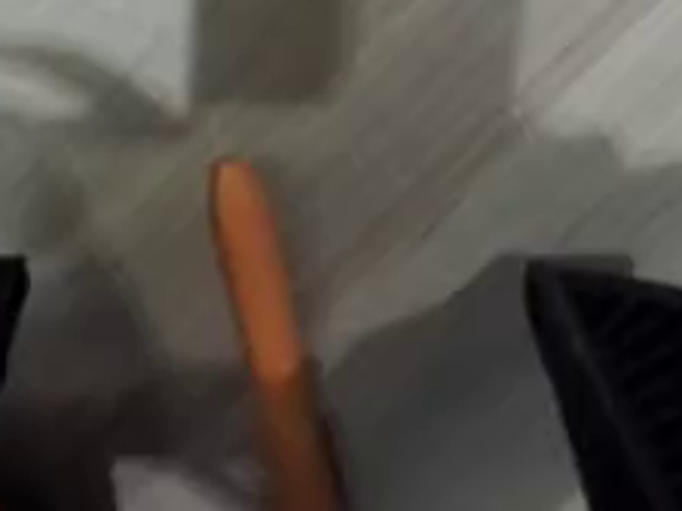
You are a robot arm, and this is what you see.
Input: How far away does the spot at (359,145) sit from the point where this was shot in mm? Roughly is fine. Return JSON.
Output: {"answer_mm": 209}
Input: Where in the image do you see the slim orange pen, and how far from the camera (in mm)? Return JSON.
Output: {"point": [289, 417], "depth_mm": 218}
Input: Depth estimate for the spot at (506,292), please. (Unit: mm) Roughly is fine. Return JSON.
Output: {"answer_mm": 221}
